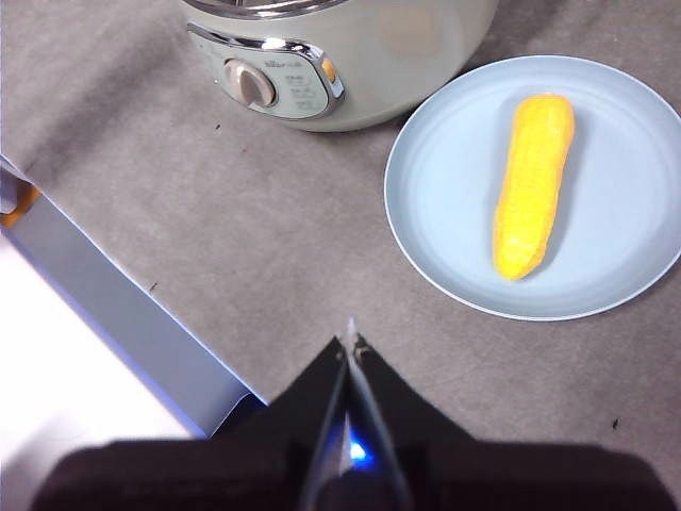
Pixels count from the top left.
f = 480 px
Distance, the spot at x=284, y=116 to the spot at x=320, y=64 in centimetres?
approx. 6.3 centimetres

Of the spot at x=57, y=295 and the spot at x=320, y=64, which is a longer way from the camera?
the spot at x=57, y=295

Tell me the distance from the viewpoint to the spot at x=284, y=116. In centimetres, please.
approx. 36.1 centimetres

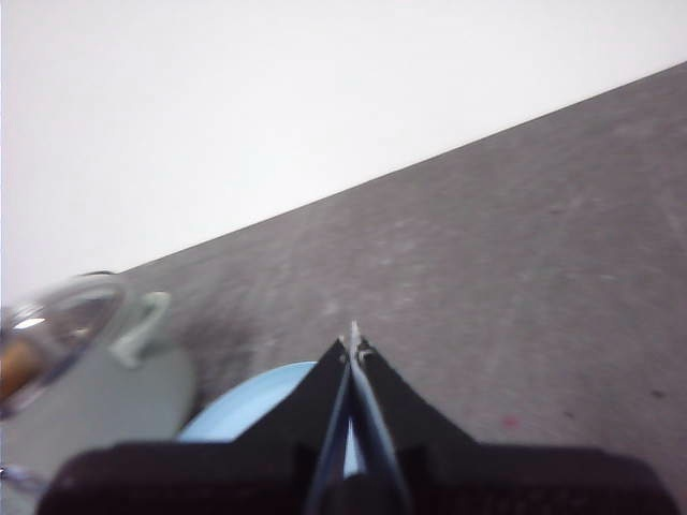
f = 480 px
Distance, the spot at x=385, y=142 to the spot at x=217, y=92 in centimetres?
approx. 26.7 centimetres

Of the spot at x=216, y=162 and the spot at x=377, y=348, which is a longer way from the camera?
the spot at x=216, y=162

Tell me the distance from the viewpoint to the spot at x=439, y=141. In centimetres, please.
approx. 75.4 centimetres

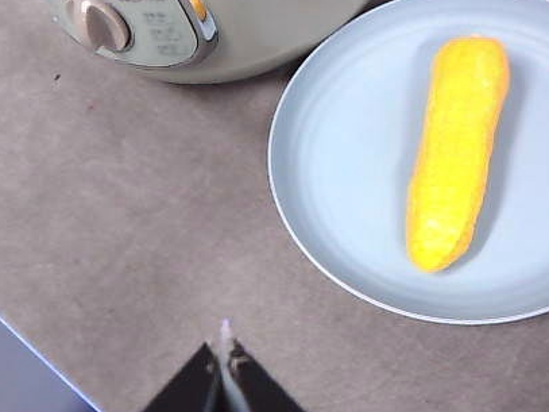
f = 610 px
Distance, the spot at x=261, y=382 to the spot at x=452, y=92 in centimetres?
approx. 26.2 centimetres

Of the spot at x=261, y=382 and the spot at x=372, y=11, which is a longer way from the camera?
the spot at x=372, y=11

Tell me the distance from the viewpoint to the spot at x=459, y=52. In centimetres, please.
approx. 34.1 centimetres

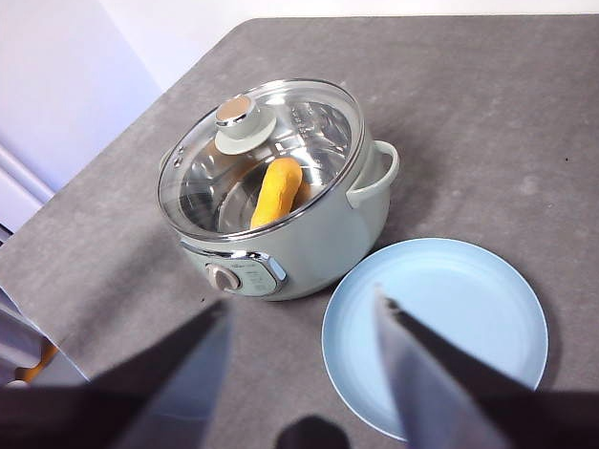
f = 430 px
Distance, the spot at x=150, y=331 to the spot at x=296, y=15 in centimetres?
approx. 74.0 centimetres

Of the spot at x=50, y=55 and the spot at x=268, y=248, which is a longer way from the camera?
the spot at x=50, y=55

Tell me the distance from the viewpoint to the spot at x=583, y=382. In centimetres, please.
approx. 34.8 centimetres

